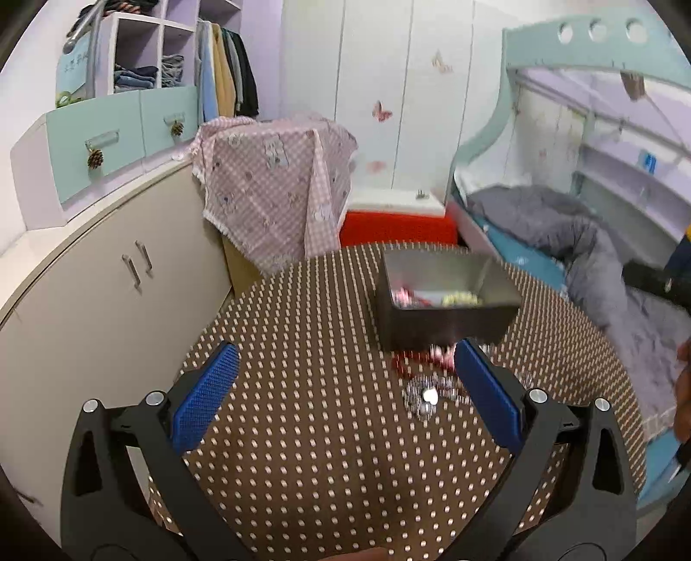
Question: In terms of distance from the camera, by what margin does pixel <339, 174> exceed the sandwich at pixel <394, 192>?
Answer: I can't find the sandwich in this picture.

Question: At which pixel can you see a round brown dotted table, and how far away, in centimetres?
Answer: <302, 389>, 21.8 cm

